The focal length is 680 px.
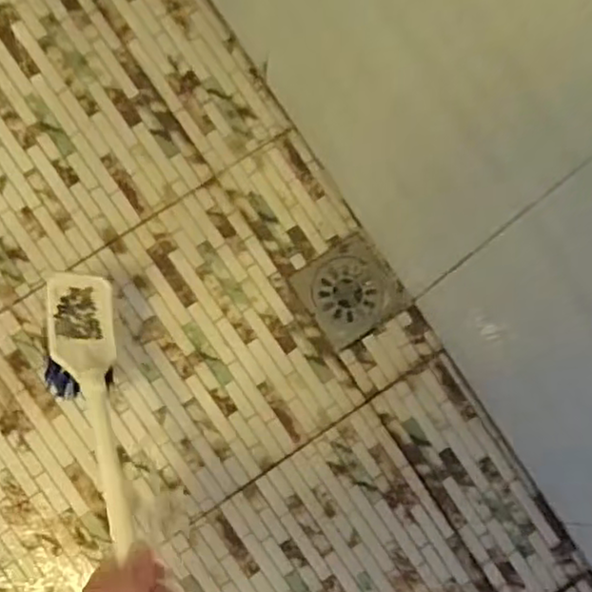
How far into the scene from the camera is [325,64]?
71.2cm

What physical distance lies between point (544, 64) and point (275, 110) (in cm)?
40.1

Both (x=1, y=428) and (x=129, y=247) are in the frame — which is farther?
(x=129, y=247)

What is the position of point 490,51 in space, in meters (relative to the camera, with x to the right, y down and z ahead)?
(0.129, -0.156, 0.526)

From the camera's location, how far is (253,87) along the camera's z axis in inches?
33.36

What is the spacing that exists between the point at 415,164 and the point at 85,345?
33.6 centimetres

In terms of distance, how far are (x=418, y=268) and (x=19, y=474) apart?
479 millimetres

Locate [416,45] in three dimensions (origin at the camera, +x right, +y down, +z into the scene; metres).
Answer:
(0.088, -0.180, 0.584)

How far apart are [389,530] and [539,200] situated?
37.8 centimetres

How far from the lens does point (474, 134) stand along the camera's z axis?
579 millimetres

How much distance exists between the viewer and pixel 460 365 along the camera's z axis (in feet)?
2.560

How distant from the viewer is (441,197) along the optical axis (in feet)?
2.150

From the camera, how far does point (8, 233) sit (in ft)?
2.469

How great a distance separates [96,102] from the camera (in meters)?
0.815

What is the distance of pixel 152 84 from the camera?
2.729 feet

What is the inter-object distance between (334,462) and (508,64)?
41.1 centimetres

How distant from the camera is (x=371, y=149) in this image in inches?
27.96

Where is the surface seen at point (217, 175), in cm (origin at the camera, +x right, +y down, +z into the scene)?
(-9.1, -12.6, 81.2)

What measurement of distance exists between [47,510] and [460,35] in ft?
1.843
